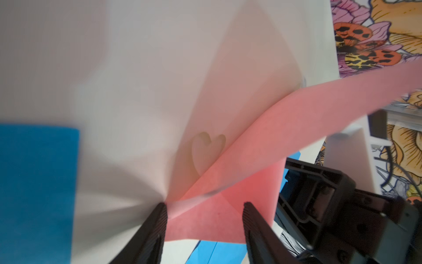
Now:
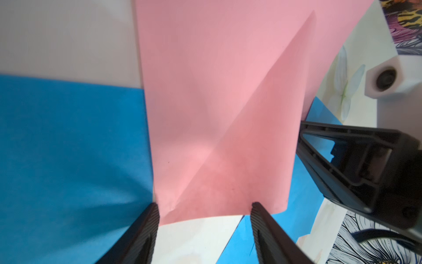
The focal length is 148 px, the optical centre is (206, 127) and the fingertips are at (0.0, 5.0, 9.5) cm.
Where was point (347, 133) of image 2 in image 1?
[301, 168]
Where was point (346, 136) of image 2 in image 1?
[299, 171]
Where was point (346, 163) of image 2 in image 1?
[296, 198]
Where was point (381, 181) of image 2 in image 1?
[323, 219]
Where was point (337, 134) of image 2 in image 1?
[292, 168]
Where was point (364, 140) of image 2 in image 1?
[313, 176]
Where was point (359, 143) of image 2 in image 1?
[309, 178]
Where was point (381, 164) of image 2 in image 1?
[325, 202]
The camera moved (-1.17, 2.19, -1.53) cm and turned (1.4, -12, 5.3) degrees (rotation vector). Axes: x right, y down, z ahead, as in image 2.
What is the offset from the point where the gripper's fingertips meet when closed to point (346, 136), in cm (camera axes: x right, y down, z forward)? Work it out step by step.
Match in image 1: (299, 171)
Lens distortion: small, but non-square pixels can throw off triangulation
Estimated depth ≈ 13.2 cm
Right of the camera = (x - centre x) × depth / focal length = (346 - 206) × 13.2 / 148 = 12.5 cm
Down from the camera = (y - centre y) × depth / focal length = (136 - 127) × 13.2 / 148 = 0.8 cm
Offset = (right, down, depth) - fingertips = (12.5, 0.8, 13.2) - (0.0, 5.0, 9.5) = (12.5, -4.2, 3.7) cm
Between the fingers? no
